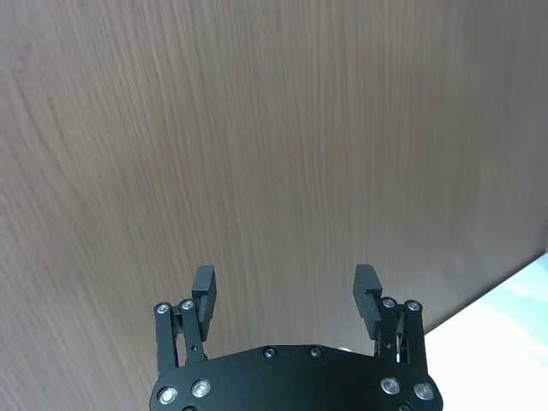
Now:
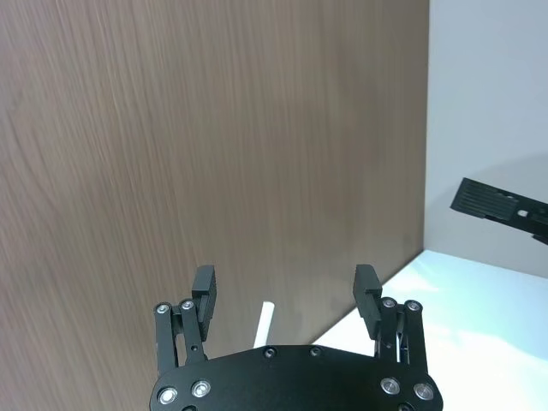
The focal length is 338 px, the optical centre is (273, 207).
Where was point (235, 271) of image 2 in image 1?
[304, 274]
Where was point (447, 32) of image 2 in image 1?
out of view
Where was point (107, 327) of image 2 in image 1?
[147, 336]
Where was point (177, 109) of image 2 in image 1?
[239, 66]
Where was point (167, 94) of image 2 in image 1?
[225, 46]
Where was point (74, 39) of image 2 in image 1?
out of view
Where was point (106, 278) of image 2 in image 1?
[145, 281]
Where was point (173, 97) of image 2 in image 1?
[233, 49]
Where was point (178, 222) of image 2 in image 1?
[235, 215]
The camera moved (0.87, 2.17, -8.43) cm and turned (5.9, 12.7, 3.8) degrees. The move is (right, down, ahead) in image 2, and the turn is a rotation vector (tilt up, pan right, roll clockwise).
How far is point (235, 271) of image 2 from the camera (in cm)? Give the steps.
In image 1: (304, 274)
Lens distortion: small
With the camera's turn undone = (304, 274) rotated by (-5.9, -12.7, -3.8) degrees = (234, 312)
Disparity in y = 312 − 271 = 41 px
Pixels from centre = 312 − 207 = 105 px
Depth = (focal length × move down − pixels from centre × move ahead) ÷ disparity = (338 × 2.17 − 105 × (-8.43)) ÷ 41 = (733.46 − (-885.15)) ÷ 41 = 1618.61 ÷ 41 = 39.5 cm
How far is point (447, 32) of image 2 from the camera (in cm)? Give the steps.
In image 1: out of view, so can't triangulate
Estimated depth ≈ 60.5 cm
